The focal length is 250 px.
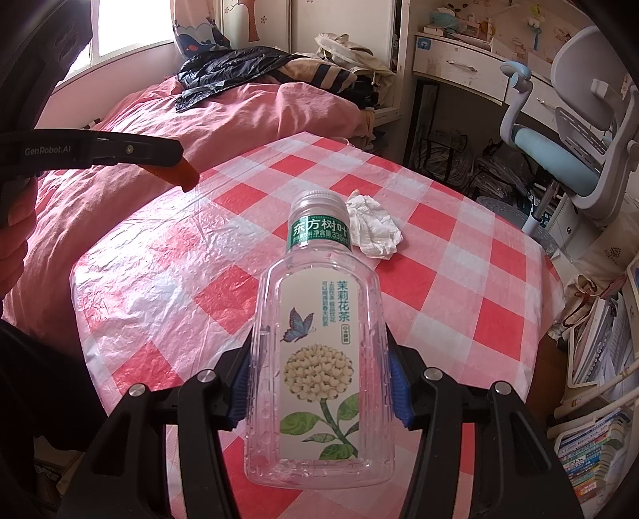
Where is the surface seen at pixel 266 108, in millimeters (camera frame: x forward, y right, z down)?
(482, -126, -377)

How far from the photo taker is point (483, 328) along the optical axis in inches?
7.25

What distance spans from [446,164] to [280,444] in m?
1.388

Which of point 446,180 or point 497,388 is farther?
point 446,180

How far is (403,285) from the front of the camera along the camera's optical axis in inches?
8.57

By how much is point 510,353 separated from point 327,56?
1.114 meters

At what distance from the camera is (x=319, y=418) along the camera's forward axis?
0.231 feet

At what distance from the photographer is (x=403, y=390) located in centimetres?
7.2

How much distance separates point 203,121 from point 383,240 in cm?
43.5

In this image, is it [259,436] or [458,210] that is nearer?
[259,436]

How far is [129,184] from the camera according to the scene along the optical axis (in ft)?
0.948

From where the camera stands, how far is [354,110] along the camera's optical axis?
0.567m

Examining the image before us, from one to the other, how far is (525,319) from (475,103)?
146.6 cm

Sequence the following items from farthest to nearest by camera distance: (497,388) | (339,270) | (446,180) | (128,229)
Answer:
(446,180) > (128,229) > (339,270) > (497,388)

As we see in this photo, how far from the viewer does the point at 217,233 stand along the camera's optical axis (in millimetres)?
258

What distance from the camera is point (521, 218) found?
29.01 inches

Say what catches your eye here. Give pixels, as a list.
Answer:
- empty clear plastic tea bottle (320, 339)

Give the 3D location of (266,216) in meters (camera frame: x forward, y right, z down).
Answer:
(0.278, -0.061, -0.060)
